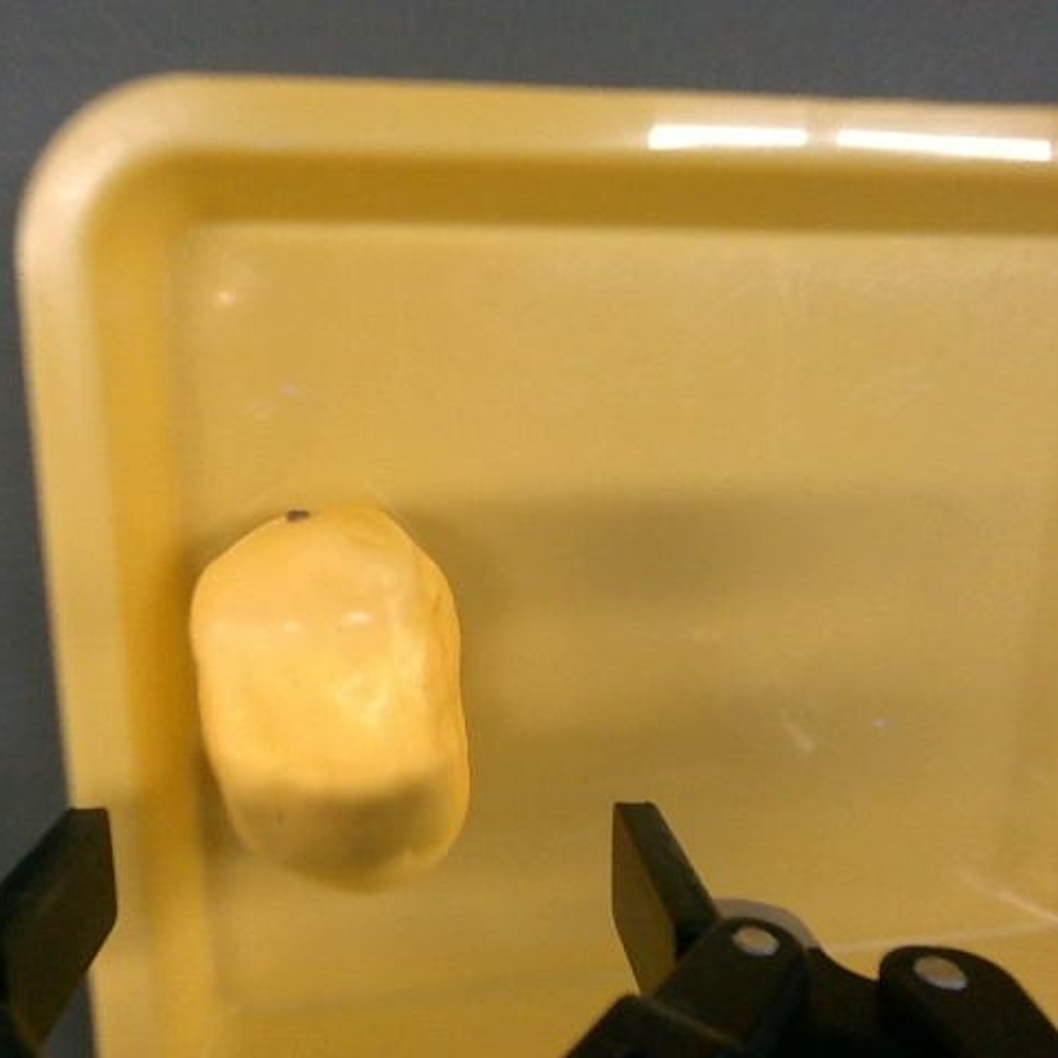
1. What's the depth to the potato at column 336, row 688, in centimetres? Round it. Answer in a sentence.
In camera coordinates, the potato at column 336, row 688 has a depth of 17 centimetres.
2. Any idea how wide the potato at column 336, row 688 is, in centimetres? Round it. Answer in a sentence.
To fit around the potato at column 336, row 688, the fingers should spread 6 centimetres.
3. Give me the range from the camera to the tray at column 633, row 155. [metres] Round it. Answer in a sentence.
In camera coordinates, the tray at column 633, row 155 has a depth of 0.19 metres.
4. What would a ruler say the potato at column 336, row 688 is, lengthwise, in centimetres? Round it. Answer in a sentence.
The longest side of the potato at column 336, row 688 is approximately 8 centimetres.
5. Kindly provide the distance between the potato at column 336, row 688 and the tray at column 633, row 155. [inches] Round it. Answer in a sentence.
The potato at column 336, row 688 and the tray at column 633, row 155 sit about 5 inches from each other.
